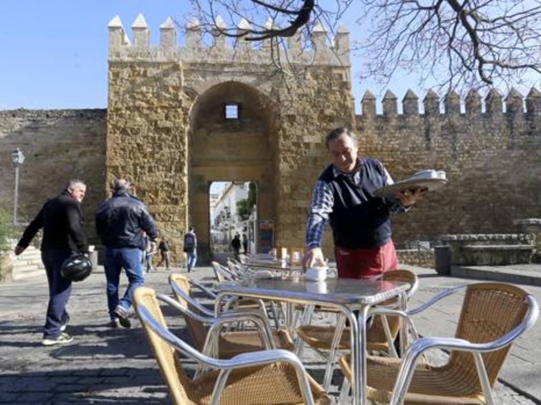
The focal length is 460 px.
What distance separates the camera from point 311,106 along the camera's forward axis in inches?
605

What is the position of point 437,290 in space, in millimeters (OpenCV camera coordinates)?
(2580, 1375, 7238)

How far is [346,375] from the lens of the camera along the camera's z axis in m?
1.74

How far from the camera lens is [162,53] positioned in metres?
14.9

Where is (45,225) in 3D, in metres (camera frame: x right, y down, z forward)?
(-2.09, 0.22, 4.11)

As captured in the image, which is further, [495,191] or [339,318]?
[495,191]

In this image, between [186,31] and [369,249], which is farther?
[186,31]

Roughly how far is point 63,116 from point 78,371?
684 inches

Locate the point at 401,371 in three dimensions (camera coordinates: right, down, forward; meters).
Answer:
(0.39, 0.51, 1.40)

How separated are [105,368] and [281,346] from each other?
4.82 ft

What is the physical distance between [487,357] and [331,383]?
4.26ft

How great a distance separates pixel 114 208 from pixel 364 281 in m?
3.02

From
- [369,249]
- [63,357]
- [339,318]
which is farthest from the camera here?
[63,357]

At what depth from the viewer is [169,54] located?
586 inches

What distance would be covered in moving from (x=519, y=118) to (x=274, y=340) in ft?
68.7

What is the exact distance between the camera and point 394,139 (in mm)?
19294

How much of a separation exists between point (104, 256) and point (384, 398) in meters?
3.72

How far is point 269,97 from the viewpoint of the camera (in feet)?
50.4

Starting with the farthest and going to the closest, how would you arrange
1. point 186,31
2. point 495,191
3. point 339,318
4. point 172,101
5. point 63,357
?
point 495,191 > point 172,101 > point 186,31 > point 63,357 > point 339,318

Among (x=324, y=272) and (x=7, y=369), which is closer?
(x=324, y=272)

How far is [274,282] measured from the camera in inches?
92.2

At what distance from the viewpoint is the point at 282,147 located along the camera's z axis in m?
15.1

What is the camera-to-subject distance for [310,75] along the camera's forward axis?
1540 centimetres
